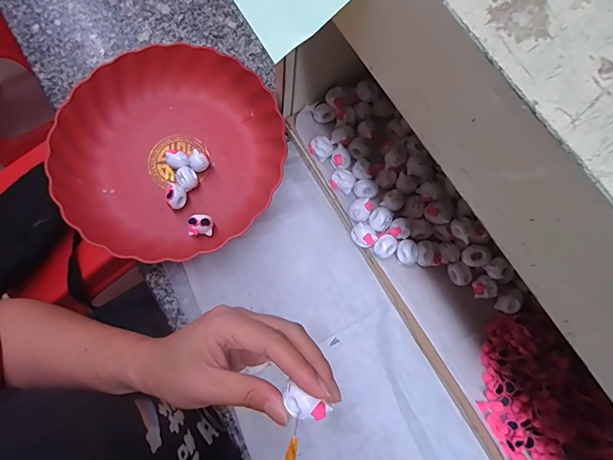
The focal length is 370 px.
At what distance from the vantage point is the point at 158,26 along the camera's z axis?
0.471m

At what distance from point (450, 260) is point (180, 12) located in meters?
0.457

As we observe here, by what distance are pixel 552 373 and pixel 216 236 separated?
34.6 cm

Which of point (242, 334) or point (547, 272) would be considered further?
point (242, 334)

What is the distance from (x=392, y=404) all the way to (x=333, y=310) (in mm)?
104

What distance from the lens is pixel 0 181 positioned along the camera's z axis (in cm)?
64.3

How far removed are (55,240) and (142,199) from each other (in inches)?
11.95

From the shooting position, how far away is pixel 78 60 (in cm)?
45.2

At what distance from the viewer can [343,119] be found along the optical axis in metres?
0.418

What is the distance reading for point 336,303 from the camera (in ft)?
1.296

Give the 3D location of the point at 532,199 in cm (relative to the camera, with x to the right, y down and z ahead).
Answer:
(9.4, -1.3, 16.5)

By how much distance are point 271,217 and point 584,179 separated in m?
0.304

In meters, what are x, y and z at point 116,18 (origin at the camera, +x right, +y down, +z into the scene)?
(-0.253, -0.280, 0.472)

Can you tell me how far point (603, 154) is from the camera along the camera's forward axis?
0.139m

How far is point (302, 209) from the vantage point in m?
0.417

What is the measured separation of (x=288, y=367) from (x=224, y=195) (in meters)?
0.263

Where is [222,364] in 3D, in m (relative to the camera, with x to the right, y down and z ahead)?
(-0.051, 0.080, 0.217)

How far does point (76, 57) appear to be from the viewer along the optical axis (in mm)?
452

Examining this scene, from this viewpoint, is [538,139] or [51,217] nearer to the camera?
[538,139]

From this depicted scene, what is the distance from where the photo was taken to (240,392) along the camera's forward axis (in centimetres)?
20.7

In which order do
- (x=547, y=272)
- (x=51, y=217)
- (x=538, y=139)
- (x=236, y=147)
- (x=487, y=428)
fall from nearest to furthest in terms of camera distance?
(x=538, y=139), (x=547, y=272), (x=487, y=428), (x=236, y=147), (x=51, y=217)

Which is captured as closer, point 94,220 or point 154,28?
point 94,220

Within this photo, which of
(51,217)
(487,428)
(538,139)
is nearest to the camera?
(538,139)
